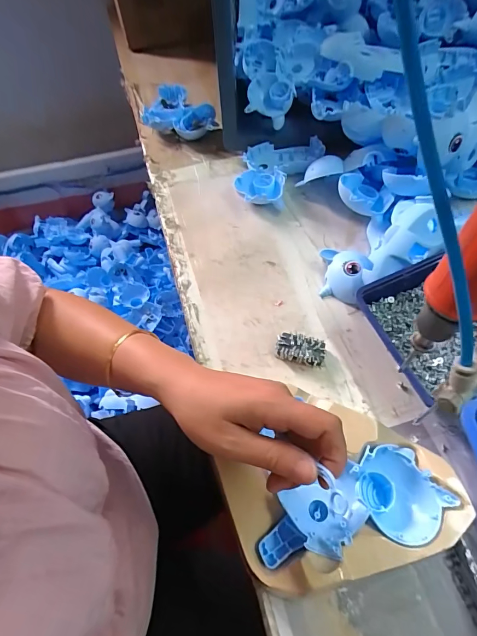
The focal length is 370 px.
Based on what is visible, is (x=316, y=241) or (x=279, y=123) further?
(x=279, y=123)

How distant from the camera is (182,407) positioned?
0.856 feet

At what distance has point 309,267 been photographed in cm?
48.5

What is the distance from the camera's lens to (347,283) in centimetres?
45.0

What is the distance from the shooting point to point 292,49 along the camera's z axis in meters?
0.577

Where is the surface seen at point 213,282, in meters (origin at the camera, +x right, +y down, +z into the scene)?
(-0.033, -0.046, 0.485)

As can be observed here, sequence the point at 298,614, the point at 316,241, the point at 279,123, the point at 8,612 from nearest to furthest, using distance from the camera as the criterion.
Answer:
1. the point at 8,612
2. the point at 298,614
3. the point at 316,241
4. the point at 279,123

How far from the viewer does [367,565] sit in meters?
0.273

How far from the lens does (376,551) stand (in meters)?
0.278

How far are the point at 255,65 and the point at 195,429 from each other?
1.989 feet

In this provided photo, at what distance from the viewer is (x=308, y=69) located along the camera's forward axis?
577 millimetres

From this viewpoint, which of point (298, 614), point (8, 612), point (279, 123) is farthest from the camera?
point (279, 123)

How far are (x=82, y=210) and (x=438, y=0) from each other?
110.2 cm

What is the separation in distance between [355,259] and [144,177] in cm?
91.4

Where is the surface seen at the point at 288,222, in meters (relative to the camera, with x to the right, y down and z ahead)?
(0.072, -0.138, 0.537)

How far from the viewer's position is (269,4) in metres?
0.720

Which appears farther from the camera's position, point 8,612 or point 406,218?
point 406,218

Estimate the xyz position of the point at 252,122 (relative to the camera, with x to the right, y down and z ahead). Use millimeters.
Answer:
(22, -305, 579)

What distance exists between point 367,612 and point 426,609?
48 mm

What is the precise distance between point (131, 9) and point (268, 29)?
0.342 m

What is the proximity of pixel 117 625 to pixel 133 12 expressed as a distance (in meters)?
1.065

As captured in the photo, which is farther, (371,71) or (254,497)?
(371,71)

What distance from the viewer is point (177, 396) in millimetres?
267
